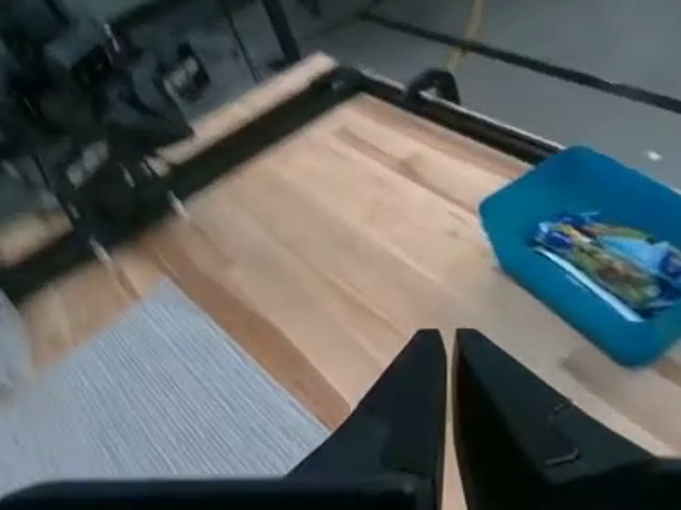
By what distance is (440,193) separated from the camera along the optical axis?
64.9 centimetres

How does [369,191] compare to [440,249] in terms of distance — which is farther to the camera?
[369,191]

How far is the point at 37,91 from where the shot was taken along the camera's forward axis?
1.985ft

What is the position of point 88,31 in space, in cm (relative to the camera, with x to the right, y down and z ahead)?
(-22.8, -20.4, 55.3)

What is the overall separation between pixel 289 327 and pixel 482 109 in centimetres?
205.0

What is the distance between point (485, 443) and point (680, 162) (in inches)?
81.43

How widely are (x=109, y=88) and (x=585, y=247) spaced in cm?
45.8

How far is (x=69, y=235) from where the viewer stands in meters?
0.790

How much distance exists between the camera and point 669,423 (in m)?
0.385

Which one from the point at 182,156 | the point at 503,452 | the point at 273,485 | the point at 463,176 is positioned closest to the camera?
the point at 273,485

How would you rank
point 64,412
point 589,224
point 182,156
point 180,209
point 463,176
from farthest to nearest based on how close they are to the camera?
1. point 182,156
2. point 180,209
3. point 463,176
4. point 64,412
5. point 589,224

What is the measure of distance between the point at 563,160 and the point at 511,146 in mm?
145

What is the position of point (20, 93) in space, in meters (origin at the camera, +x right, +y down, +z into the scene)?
(-0.321, -0.163, 0.618)

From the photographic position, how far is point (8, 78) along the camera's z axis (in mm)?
610

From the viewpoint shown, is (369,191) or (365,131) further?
(365,131)

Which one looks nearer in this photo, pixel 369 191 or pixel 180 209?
pixel 369 191

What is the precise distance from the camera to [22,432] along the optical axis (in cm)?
57.5

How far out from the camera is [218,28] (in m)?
3.313

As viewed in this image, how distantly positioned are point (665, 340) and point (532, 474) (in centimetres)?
40.6

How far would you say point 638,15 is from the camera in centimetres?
258.5

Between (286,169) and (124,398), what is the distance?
353 millimetres

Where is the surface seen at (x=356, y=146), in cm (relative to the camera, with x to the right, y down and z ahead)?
(2.4, -14.3, 77.3)

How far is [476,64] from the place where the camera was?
8.872ft
